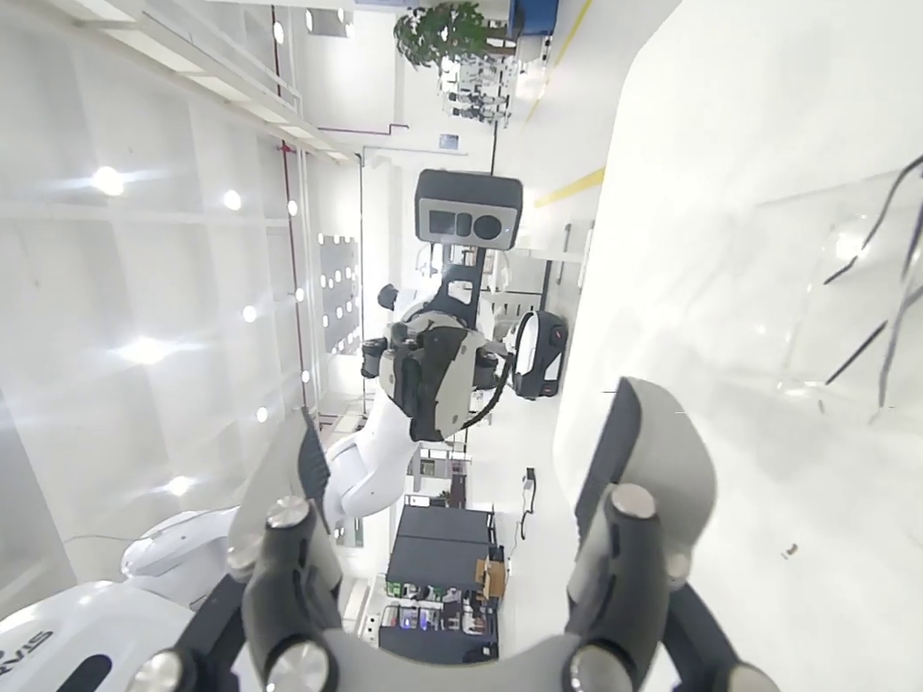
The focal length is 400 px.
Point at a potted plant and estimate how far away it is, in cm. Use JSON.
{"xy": [452, 28], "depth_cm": 438.2}
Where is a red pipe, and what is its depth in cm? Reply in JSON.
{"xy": [279, 71], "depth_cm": 573.1}
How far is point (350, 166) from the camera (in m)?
6.665
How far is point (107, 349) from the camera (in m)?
4.092
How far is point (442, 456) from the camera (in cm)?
645.1
